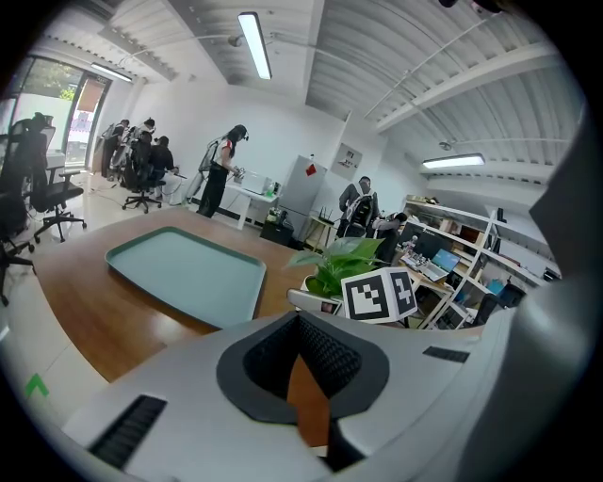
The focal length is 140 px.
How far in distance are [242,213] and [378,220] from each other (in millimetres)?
1714

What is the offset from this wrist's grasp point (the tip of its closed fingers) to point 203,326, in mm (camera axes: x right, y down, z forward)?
(-163, 95, 77)

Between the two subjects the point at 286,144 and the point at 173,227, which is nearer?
the point at 173,227

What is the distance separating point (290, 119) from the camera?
2351 millimetres

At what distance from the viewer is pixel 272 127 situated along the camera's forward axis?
2375 mm

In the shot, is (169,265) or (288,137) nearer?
(169,265)

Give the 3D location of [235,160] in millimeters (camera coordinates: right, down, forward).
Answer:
(-1247, -1522, 2497)

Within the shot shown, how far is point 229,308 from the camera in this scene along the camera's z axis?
23.7cm

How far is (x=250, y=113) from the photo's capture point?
2250 mm

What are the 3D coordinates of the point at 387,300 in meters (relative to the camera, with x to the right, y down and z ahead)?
(0.109, 0.078, 0.147)

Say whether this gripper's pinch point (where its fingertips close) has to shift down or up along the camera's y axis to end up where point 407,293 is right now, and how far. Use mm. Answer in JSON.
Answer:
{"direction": "down", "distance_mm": 26}

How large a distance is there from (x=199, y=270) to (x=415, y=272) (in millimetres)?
1953

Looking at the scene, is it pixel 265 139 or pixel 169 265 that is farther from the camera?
pixel 265 139

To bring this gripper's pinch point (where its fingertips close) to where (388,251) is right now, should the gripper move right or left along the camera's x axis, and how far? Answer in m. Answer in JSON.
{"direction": "right", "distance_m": 1.029}

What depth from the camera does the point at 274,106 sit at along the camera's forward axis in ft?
7.396

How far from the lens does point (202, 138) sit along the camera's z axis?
2285 millimetres

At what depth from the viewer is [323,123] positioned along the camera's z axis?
241.5cm

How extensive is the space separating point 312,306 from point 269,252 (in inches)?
13.68

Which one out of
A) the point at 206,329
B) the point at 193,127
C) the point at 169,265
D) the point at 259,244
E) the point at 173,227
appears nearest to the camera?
the point at 206,329

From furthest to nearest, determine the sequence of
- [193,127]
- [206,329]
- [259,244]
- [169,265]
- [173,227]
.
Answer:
[193,127] → [259,244] → [173,227] → [169,265] → [206,329]

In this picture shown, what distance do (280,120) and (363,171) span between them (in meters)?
1.957

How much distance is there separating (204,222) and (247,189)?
1.448m

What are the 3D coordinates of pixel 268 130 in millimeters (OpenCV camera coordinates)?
(-586, -2100, 2385)

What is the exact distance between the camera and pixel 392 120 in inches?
68.65

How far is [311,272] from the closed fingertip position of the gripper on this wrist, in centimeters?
41.3

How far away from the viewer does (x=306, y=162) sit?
6.785 ft

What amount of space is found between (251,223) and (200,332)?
2.805 metres
